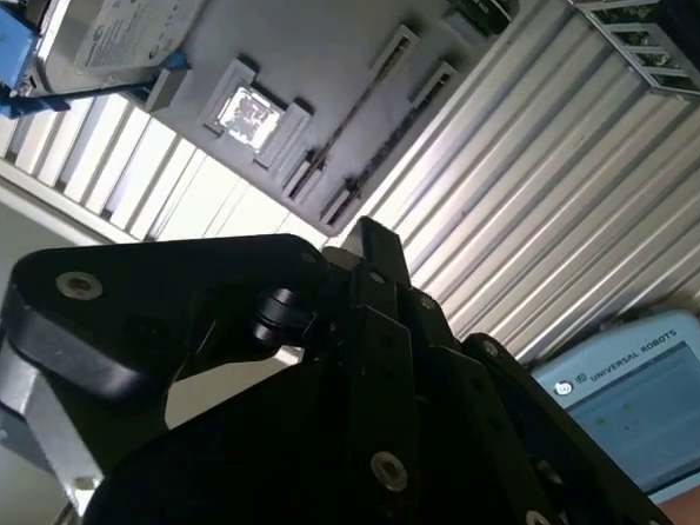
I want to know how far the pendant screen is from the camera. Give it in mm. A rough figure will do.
423
